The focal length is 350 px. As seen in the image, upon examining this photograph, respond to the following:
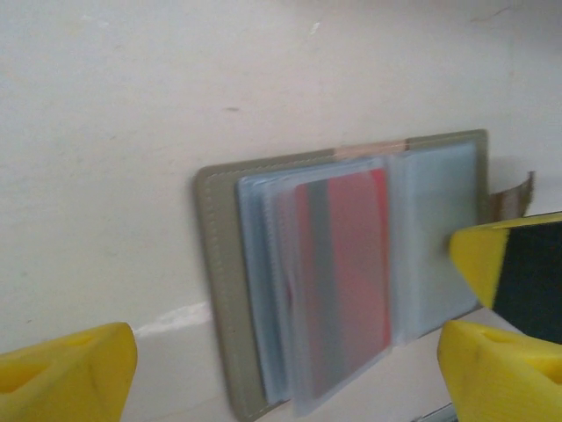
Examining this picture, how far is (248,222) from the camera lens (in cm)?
13.1

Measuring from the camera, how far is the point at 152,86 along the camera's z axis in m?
0.115

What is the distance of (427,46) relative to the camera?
0.547 feet

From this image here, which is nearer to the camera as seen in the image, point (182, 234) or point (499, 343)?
point (499, 343)

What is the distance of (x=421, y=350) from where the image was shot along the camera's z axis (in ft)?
0.621

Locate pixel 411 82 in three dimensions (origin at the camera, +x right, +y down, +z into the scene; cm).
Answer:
(6.2, -6.1, 16.5)

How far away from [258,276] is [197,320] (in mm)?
28

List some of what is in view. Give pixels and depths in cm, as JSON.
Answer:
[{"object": "red card", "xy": [351, 273], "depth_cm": 15.4}]

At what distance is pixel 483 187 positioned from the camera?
193 mm

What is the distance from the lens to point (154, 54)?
4.49 inches

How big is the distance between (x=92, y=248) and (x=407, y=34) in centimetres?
16.1

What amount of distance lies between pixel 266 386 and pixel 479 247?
11.3 cm

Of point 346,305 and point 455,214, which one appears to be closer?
point 346,305

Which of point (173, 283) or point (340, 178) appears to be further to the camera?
point (340, 178)

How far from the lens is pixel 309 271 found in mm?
144

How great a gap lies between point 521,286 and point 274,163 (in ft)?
0.370

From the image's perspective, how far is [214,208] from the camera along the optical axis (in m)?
0.127

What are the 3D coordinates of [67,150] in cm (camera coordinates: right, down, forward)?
(-6.6, -1.8, 10.6)
